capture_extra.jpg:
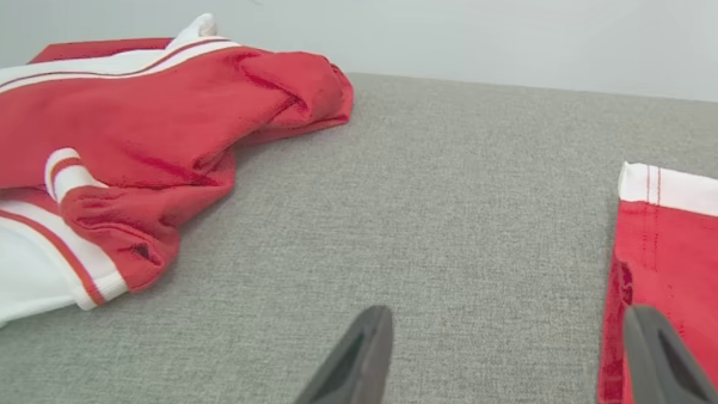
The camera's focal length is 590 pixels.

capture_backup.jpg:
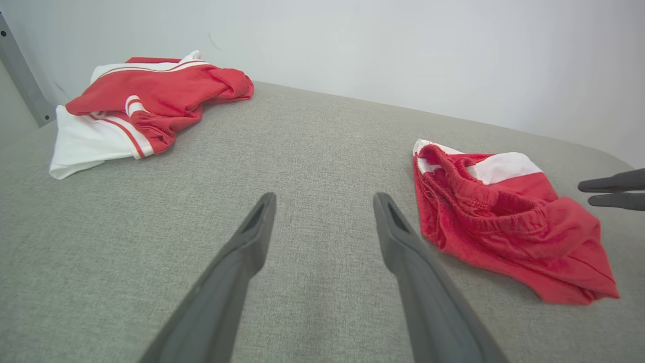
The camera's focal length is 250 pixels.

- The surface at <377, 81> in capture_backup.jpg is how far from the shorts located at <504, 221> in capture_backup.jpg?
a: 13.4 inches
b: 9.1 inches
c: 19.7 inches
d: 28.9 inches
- c
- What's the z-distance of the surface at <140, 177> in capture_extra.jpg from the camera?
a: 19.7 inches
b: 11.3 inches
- b
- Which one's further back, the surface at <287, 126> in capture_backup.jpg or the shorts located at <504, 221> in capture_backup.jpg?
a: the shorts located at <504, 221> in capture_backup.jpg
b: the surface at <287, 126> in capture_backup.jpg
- b
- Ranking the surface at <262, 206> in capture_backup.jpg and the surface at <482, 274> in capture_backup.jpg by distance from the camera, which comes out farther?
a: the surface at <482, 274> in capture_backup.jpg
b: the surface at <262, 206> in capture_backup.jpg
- a
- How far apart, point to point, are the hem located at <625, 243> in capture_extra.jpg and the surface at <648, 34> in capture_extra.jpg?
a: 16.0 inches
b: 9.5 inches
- a
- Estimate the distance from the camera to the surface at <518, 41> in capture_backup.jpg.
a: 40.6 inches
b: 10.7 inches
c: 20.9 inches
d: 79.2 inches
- c
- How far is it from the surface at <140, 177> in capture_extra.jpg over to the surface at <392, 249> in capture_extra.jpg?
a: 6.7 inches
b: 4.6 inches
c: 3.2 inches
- b
